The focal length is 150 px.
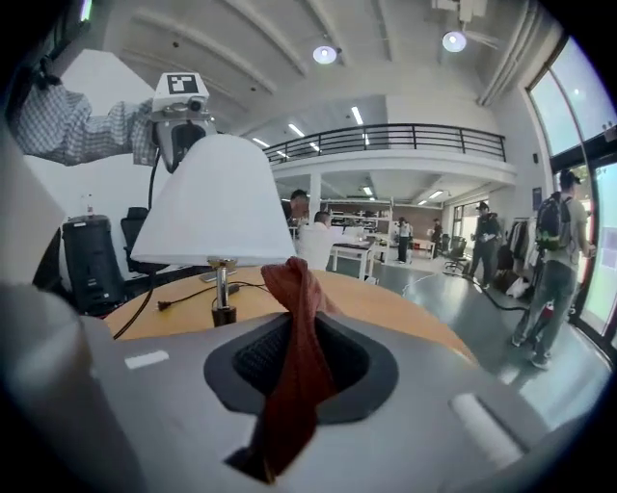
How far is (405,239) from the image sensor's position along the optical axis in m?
3.604

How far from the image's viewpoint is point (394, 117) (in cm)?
248.9

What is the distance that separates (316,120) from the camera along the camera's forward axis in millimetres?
3622

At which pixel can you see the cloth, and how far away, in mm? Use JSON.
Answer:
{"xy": [293, 338], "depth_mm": 97}

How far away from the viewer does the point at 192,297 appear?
0.389 m

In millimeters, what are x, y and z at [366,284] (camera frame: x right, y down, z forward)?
(256, 183, 579)

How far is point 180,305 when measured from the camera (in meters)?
0.333

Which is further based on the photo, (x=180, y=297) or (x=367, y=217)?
(x=367, y=217)

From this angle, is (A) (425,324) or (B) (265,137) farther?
(B) (265,137)

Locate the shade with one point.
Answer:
(215, 202)

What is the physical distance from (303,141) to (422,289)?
474.4 centimetres

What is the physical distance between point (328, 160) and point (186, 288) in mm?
3679

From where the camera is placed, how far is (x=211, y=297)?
16.14 inches

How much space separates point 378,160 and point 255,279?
3427mm

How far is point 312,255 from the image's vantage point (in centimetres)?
148.8

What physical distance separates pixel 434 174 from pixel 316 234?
3.309 metres

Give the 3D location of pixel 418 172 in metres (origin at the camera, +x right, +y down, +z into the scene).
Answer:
(2.487, -1.529, 2.573)

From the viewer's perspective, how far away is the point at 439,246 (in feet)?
12.764
